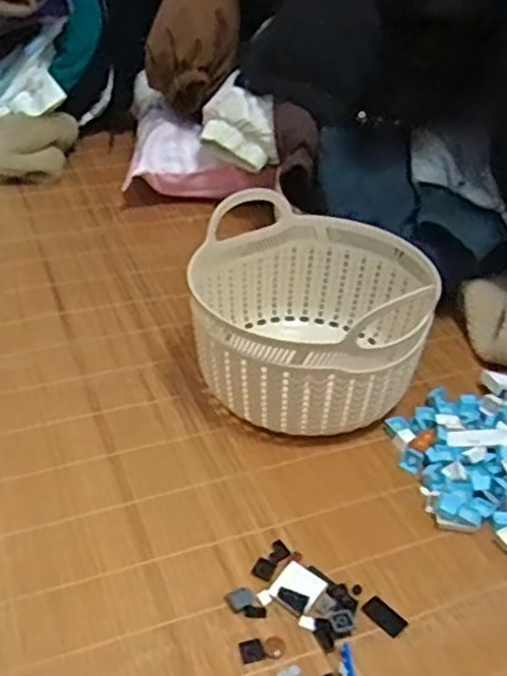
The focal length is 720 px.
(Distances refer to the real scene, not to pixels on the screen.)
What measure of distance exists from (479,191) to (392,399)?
0.271m

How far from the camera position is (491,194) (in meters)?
0.770

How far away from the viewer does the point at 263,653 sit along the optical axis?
0.487 m

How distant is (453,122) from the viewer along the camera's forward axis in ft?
2.546

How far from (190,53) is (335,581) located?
0.709 metres

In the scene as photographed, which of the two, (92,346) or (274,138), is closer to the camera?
(92,346)

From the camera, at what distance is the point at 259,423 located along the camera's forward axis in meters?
0.654

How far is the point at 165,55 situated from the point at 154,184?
168mm

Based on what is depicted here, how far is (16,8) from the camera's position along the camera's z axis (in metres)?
0.984

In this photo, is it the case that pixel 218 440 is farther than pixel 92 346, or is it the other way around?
pixel 92 346

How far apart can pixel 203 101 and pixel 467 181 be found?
40.6cm

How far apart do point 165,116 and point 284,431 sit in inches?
24.56

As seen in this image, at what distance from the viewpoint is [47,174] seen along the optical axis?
1.079 metres

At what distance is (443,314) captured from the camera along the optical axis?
0.849 meters

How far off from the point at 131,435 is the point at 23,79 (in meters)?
0.655

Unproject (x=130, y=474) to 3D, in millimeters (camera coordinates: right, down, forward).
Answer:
(-107, 119, 615)

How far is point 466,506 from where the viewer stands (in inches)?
23.25

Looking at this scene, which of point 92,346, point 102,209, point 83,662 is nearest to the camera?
point 83,662

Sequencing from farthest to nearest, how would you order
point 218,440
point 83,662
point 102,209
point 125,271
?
point 102,209
point 125,271
point 218,440
point 83,662

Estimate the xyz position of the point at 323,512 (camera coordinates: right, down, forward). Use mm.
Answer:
(58, 145, 588)

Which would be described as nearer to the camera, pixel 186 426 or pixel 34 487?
pixel 34 487

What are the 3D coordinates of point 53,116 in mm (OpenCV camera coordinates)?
(-301, -331, 1092)

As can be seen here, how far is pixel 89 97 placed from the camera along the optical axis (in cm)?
117.5
